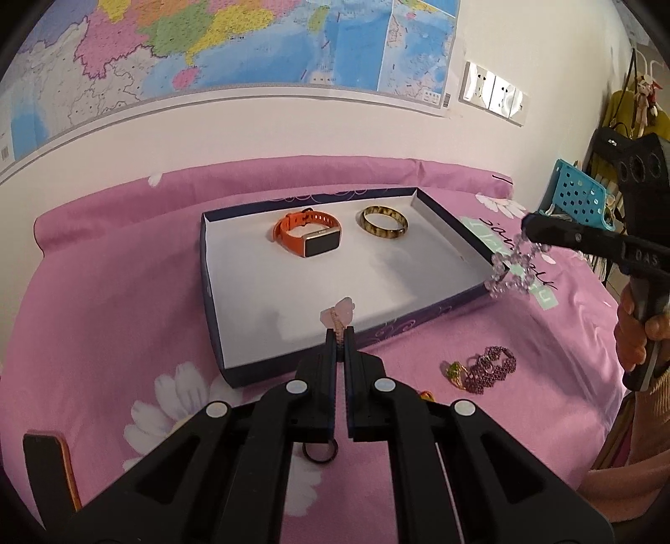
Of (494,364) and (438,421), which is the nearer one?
(438,421)

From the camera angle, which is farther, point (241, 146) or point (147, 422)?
point (241, 146)

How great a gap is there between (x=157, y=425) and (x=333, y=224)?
0.26 meters

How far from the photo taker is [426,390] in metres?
0.17

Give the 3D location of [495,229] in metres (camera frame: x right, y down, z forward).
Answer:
(0.259, -0.067, 0.363)

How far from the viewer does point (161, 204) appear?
29.2cm

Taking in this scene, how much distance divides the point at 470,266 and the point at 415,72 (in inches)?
12.55

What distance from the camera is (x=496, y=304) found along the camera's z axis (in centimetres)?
24.6

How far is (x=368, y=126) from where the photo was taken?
36.3 cm

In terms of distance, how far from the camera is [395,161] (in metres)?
0.41

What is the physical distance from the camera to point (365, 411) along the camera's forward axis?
0.07 metres

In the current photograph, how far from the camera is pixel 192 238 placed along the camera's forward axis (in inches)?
9.81

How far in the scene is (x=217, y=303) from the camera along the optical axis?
20.2 centimetres

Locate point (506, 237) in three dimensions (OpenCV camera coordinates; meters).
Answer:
(0.277, -0.055, 0.356)

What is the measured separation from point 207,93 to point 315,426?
366 millimetres

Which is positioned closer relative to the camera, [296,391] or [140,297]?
[296,391]

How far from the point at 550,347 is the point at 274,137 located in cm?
44.9

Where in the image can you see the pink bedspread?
(105, 293)

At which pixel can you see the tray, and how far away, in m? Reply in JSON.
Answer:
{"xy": [450, 310], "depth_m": 0.225}
